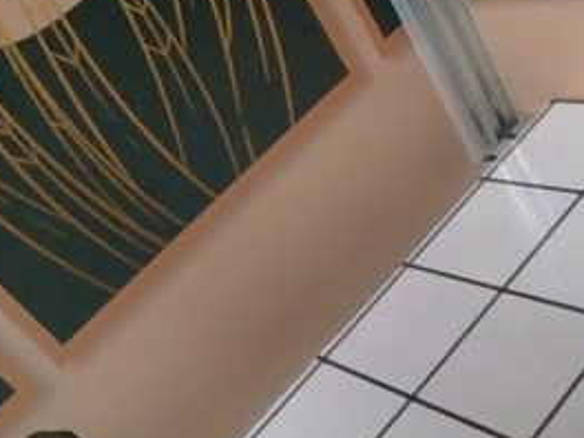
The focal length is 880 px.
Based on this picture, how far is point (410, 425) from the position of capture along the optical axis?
1.754 ft

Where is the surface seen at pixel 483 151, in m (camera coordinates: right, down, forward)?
(0.176, -0.061, 0.804)

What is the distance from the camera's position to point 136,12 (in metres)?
0.627

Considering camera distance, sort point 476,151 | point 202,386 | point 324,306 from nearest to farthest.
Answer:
1. point 202,386
2. point 324,306
3. point 476,151

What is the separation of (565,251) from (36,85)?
1.189 ft

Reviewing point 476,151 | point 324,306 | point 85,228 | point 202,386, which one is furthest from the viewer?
point 476,151

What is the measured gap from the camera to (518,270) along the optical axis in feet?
1.946

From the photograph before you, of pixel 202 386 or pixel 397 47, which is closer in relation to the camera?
pixel 202 386

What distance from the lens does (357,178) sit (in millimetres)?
739

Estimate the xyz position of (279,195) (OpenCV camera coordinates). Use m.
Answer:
(-0.008, -0.017, 0.702)

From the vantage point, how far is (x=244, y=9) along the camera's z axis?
2.197ft

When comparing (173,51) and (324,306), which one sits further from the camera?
(324,306)

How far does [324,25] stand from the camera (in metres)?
0.707

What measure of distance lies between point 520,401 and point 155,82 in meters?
0.334

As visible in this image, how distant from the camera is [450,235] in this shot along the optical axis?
26.34 inches

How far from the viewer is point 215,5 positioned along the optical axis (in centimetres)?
65.8

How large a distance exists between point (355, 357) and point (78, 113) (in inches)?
9.78

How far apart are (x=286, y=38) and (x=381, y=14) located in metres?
0.094

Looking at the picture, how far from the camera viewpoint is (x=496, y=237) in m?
0.635

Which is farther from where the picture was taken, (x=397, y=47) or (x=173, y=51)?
(x=397, y=47)

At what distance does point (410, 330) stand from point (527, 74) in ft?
0.879

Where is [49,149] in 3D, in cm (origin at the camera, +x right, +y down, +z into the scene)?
(-15.7, -4.3, 60.5)

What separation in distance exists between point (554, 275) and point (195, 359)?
0.278 metres
